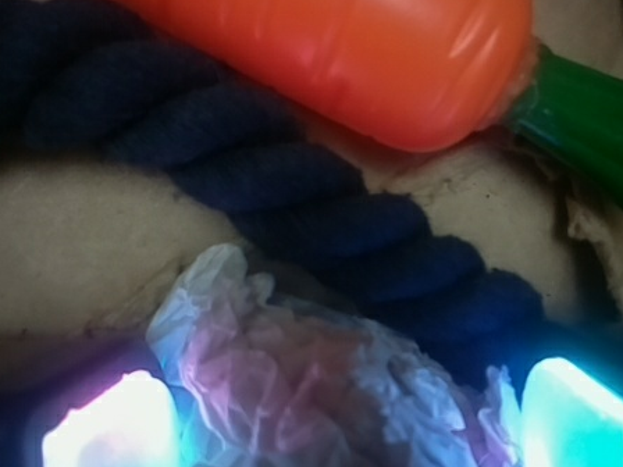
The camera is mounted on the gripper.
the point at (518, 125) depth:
0.061 meters
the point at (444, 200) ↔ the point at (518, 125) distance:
0.018 meters
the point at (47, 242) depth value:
0.069 meters
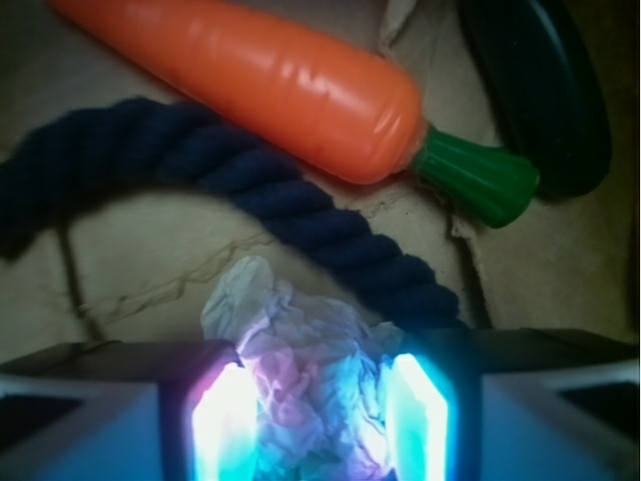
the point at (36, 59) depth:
0.081 meters
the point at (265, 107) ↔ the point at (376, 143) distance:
0.026 meters
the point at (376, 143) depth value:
0.072 meters
